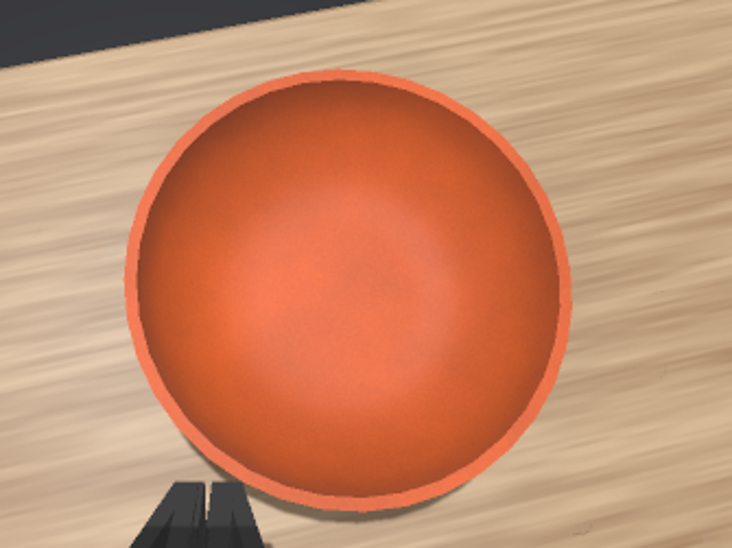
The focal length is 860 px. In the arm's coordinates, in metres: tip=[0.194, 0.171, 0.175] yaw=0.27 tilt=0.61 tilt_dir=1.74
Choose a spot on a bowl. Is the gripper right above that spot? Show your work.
Bowl: pixel (348, 291)
Going straight down, the gripper lands at: (216, 484)
Error right in the image ≈ 0.036 m
Error up in the image ≈ 0.051 m
Image right, in the arm's axes = (cos(yaw), sin(yaw)) = (cos(0.27), sin(0.27)) = (0.964, 0.267)
Image up, in the arm's axes = (-sin(yaw), cos(yaw)) = (-0.267, 0.964)
Move = error right × image right + error up × image up = 0.036 × (0.964, 0.267) + 0.051 × (-0.267, 0.964) = (0.021, 0.059) m
New position = tip + move = (0.194, 0.171) + (0.021, 0.059) = (0.215, 0.230) m
Distance to move = √(0.021² + 0.059²) = 0.063 m
Lined up (within 0.02 m)? 0.063 ≥ 0.02, so no
